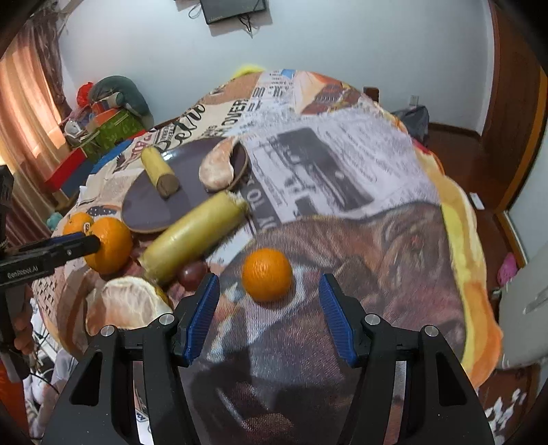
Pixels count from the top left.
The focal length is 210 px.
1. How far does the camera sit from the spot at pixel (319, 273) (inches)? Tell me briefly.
Along the camera's viewing axis, the spot at pixel (319, 273) is 6.2in out.
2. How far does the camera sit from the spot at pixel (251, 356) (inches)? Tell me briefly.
Along the camera's viewing axis, the spot at pixel (251, 356) is 4.7in out.
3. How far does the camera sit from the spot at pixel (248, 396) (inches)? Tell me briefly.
Along the camera's viewing axis, the spot at pixel (248, 396) is 3.9in out.
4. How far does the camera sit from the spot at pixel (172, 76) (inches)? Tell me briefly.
Along the camera's viewing axis, the spot at pixel (172, 76) is 45.9in out.
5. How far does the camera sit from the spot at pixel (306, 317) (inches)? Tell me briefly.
Along the camera's viewing axis, the spot at pixel (306, 317) is 5.5in out.
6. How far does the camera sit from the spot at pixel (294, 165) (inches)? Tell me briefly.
Along the camera's viewing axis, the spot at pixel (294, 165) is 9.7in out.
